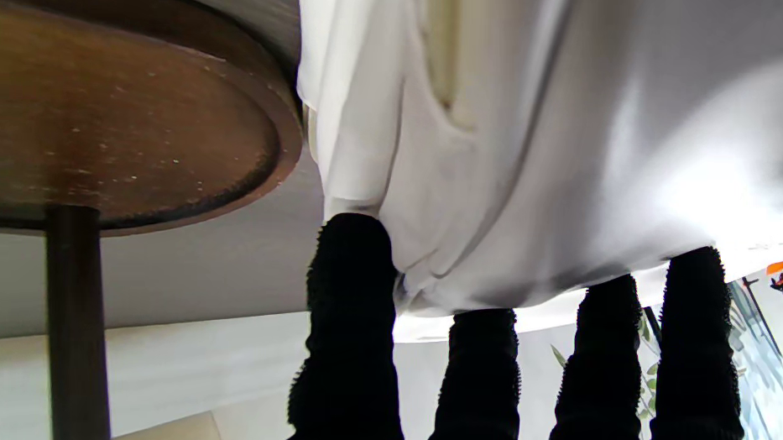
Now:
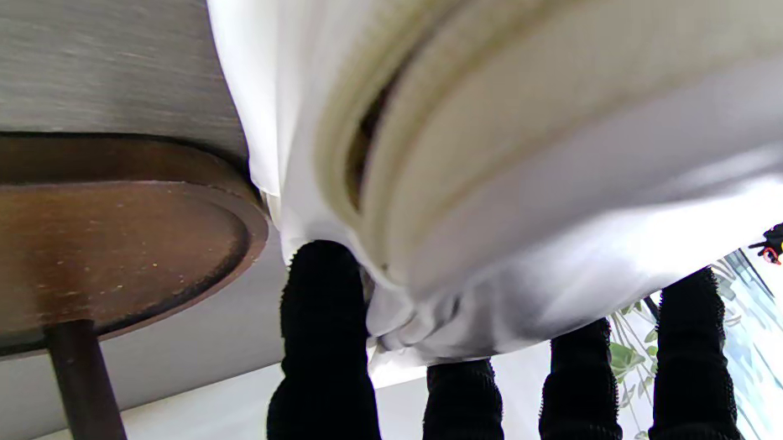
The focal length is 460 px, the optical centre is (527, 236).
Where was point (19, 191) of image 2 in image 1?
[44, 21]
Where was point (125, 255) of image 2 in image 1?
[146, 139]
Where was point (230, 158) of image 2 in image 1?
[278, 56]
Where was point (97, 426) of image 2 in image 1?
[78, 324]
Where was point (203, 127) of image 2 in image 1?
[259, 9]
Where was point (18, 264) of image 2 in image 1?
[29, 118]
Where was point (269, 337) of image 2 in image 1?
[281, 283]
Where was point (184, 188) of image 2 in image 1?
[224, 71]
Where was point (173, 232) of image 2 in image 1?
[202, 124]
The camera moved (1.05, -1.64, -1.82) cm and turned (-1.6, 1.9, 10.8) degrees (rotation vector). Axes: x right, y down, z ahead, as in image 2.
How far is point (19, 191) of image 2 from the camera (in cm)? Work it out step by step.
Match in image 1: (44, 21)
Lens distortion: too large to triangulate
Depth by eye ≈ 10.6 cm
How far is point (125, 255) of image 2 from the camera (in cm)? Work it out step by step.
Match in image 1: (146, 139)
Lens distortion: small
With the camera's turn undone = (146, 139) rotated by (1.6, -1.9, -10.8) degrees = (105, 200)
Disparity in y = 200 - 255 = -55 px
Pixels from centre = 200 - 236 = -36 px
Depth = (focal length * move down - pixels from centre * move ahead) / disparity = (460 * (-1.64) - (-36) * (-1.82)) / (-55) = (-754.4 - 65.52) / (-55) = -819.92 / (-55) = 14.9 cm
